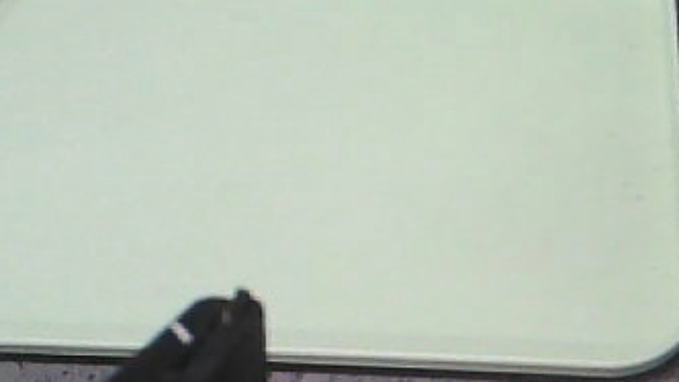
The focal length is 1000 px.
<question>What's the approach distance from the fingertips to the light-green tray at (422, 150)?
A: 12.0 inches B: 23.1 inches C: 44.5 inches</question>
<answer>A: 12.0 inches</answer>
<question>how far is the light-green tray off the gripper centerline, left or right?
A: 1.2 inches left B: 1.2 inches right</question>
<answer>A: 1.2 inches left</answer>
